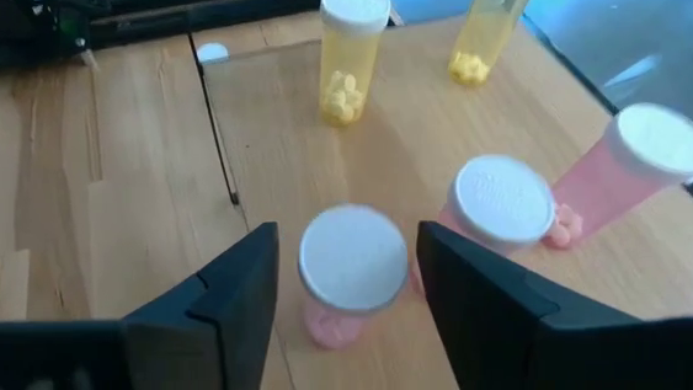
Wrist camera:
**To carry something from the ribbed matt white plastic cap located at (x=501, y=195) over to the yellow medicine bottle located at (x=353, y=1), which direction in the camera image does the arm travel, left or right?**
left

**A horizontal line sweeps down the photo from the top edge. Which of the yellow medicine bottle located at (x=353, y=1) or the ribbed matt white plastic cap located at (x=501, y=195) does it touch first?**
the yellow medicine bottle

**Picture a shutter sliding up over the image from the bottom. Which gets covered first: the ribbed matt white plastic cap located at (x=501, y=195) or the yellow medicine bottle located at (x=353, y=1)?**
the ribbed matt white plastic cap

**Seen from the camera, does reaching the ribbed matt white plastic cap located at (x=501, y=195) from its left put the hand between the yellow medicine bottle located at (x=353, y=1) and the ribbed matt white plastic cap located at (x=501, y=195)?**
yes

